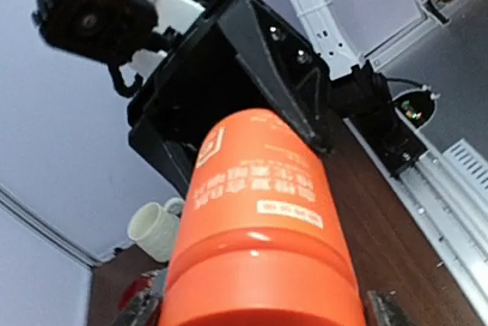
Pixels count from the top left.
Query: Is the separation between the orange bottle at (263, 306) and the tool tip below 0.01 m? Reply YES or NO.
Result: NO
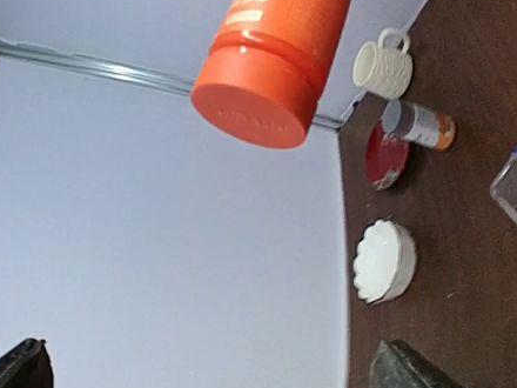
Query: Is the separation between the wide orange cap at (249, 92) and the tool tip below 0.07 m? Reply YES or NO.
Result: NO
